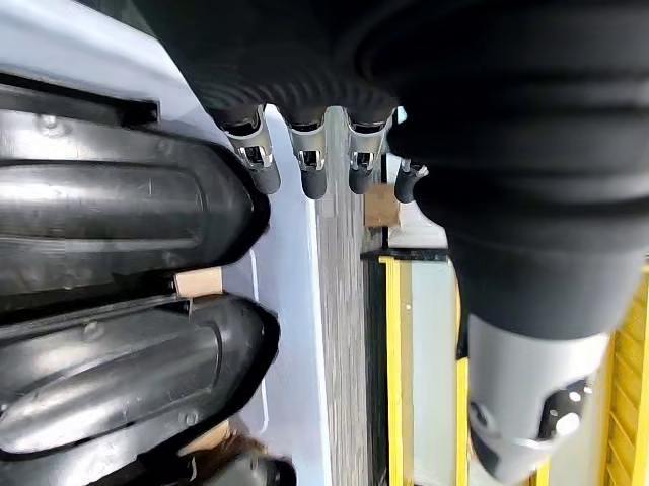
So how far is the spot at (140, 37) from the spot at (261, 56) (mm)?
216 millimeters

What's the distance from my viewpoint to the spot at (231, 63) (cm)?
7.3 centimeters

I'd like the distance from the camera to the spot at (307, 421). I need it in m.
0.445 meters

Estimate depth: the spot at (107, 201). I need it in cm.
28.1 centimeters

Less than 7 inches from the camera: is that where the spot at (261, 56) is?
yes

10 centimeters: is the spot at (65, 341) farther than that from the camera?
yes

